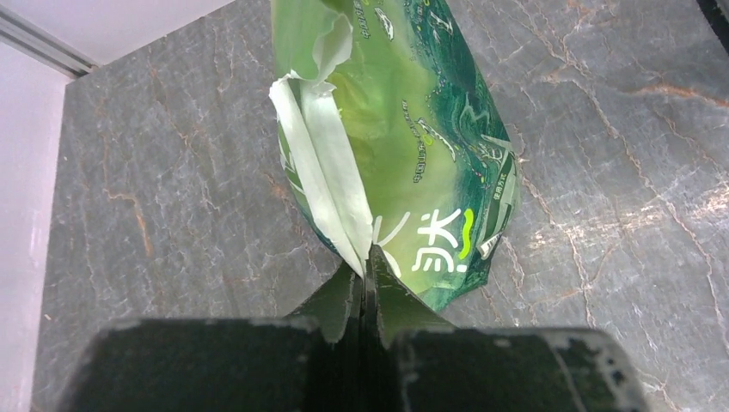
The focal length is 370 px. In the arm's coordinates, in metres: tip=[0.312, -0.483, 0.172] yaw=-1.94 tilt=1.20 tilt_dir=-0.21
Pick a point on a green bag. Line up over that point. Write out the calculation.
Green bag: at (398, 162)
Spot straight below the gripper: (366, 253)
Gap right in the picture: about 0.017 m
Gap up in the picture: about 0.032 m
Picture right, in the arm's axes = (cos(yaw), sin(yaw)) = (cos(-1.94), sin(-1.94)) = (-0.361, -0.933)
Picture up, in the arm's axes = (-sin(yaw), cos(yaw)) = (0.933, -0.361)
Move = gap right * picture right + gap up * picture up = 0.017 * (-0.361, -0.933) + 0.032 * (0.933, -0.361) = (0.024, -0.027) m
New position = tip + move = (0.312, -0.483) + (0.024, -0.027) = (0.336, -0.510) m
Length of the move = sqrt(0.024^2 + (-0.027)^2) = 0.036 m
Lined up before moving (within 0.02 m)? 0.036 >= 0.02, so no
